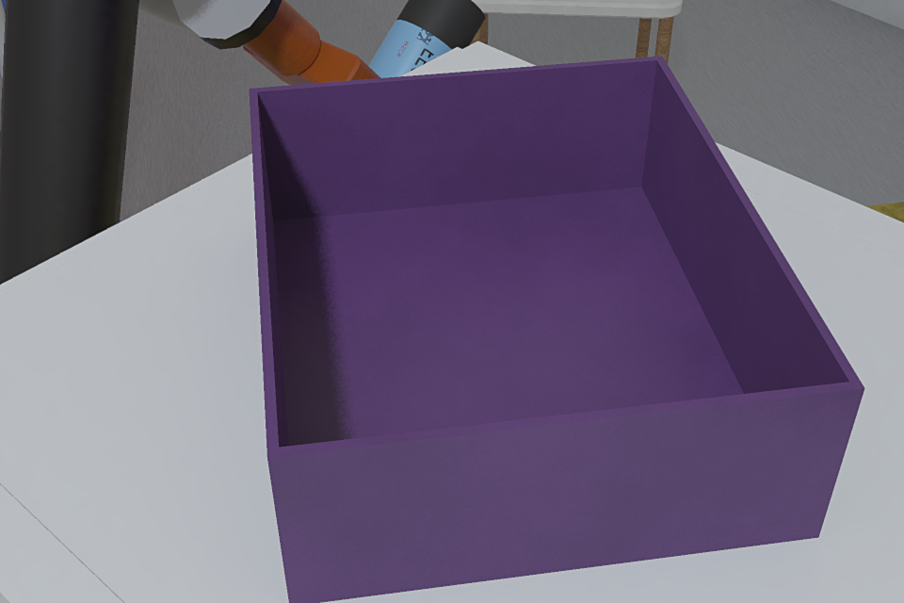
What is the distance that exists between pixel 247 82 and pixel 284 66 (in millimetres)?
2238

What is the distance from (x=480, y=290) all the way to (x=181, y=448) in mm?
102

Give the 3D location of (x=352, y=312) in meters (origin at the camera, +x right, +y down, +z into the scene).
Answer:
(-0.030, 0.003, 0.352)

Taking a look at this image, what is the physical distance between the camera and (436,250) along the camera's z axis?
375 mm

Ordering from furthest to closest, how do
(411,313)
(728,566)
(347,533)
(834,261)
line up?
(834,261) > (411,313) > (728,566) > (347,533)

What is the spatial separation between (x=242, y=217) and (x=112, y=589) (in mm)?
151

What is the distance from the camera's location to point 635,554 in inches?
11.16

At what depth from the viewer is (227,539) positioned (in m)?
0.291

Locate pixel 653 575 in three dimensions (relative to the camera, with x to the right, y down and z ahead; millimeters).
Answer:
(48, 65, 282)

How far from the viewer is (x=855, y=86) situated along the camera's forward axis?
116.95 inches

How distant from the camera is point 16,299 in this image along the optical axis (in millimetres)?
362

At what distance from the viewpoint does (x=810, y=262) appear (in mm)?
375

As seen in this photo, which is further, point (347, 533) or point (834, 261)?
point (834, 261)

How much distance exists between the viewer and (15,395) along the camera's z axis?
0.330 meters

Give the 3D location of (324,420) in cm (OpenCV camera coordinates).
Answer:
(-3.4, 3.2, 31.8)

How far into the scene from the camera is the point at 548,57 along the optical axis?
3.090 meters

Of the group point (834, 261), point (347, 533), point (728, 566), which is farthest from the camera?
point (834, 261)

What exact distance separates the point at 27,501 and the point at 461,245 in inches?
5.98

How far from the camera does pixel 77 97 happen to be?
0.656 metres

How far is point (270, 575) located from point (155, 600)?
0.027 metres

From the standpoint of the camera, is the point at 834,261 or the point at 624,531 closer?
the point at 624,531

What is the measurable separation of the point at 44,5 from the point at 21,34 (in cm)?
2.4
